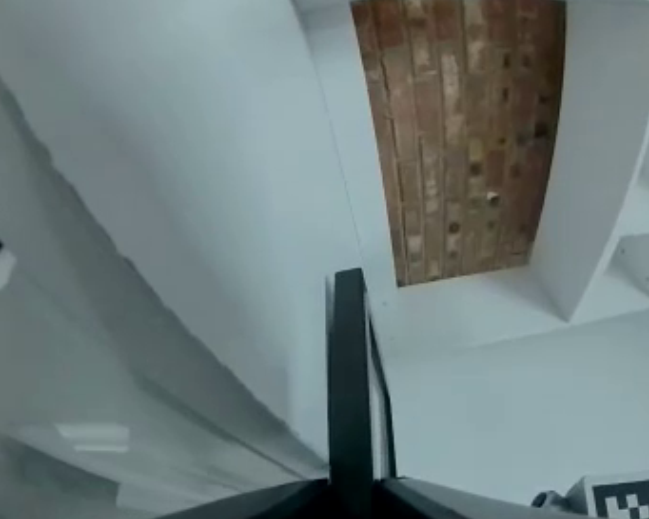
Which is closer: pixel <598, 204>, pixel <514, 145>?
Pixel <598, 204>
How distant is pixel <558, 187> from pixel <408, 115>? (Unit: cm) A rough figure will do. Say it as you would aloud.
Thirty-nine centimetres
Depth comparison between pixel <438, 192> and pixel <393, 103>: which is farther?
Pixel <438, 192>
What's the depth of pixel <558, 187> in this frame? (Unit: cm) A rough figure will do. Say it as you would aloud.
Fifty-eight centimetres
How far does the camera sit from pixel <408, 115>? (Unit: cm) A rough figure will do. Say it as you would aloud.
Sixty-three centimetres
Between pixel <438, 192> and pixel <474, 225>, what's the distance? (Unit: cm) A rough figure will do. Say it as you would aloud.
Sixteen centimetres
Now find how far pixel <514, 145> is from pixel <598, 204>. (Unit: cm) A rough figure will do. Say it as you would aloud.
Twenty-seven centimetres
